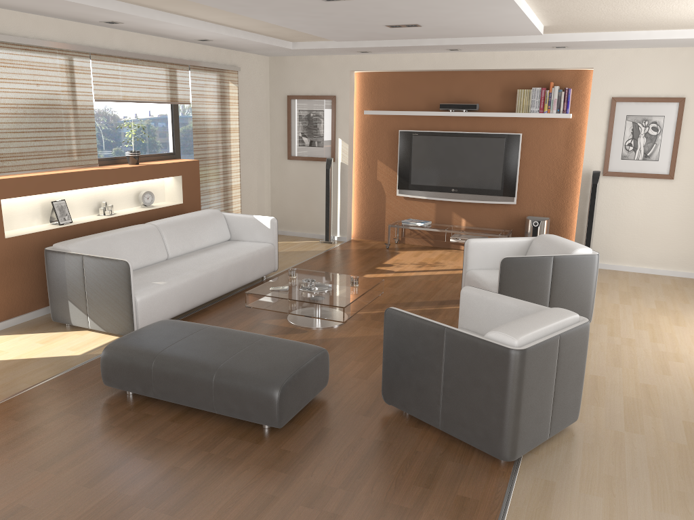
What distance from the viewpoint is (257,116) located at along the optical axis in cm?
827

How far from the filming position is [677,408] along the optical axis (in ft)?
12.3

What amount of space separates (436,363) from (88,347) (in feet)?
9.07

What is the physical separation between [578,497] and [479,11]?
3.39m

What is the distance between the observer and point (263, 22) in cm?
577

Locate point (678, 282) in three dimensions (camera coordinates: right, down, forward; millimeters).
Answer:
(3689, 245, 6683)

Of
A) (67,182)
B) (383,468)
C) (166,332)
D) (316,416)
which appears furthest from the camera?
(67,182)

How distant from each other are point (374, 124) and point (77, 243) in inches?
179

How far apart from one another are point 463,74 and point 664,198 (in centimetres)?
281

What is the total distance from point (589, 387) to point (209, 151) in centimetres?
515

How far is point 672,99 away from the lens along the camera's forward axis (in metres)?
6.55

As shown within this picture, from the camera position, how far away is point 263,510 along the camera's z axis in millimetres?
2723

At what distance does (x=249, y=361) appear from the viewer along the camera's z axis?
3497mm

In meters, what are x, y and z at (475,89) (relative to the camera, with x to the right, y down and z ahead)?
(1.63, -2.17, 7.61)

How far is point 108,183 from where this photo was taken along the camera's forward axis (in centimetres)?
578

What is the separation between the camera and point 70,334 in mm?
4816

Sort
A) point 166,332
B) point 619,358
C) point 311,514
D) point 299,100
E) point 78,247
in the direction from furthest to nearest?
point 299,100 > point 78,247 > point 619,358 > point 166,332 > point 311,514

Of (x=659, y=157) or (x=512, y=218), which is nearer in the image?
(x=659, y=157)

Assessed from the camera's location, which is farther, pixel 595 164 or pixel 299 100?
pixel 299 100

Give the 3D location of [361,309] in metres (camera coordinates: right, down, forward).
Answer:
(0.12, 0.41, 5.00)

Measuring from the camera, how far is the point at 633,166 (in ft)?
22.5

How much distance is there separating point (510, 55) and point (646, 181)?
2.14m

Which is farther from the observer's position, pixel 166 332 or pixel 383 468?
pixel 166 332
